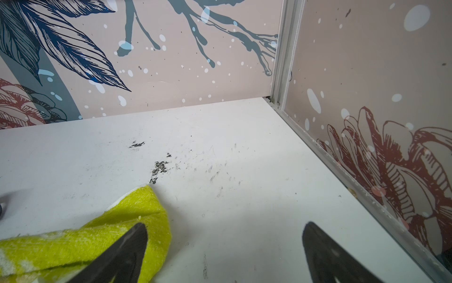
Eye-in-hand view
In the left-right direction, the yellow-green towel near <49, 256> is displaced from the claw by 125 millimetres left.
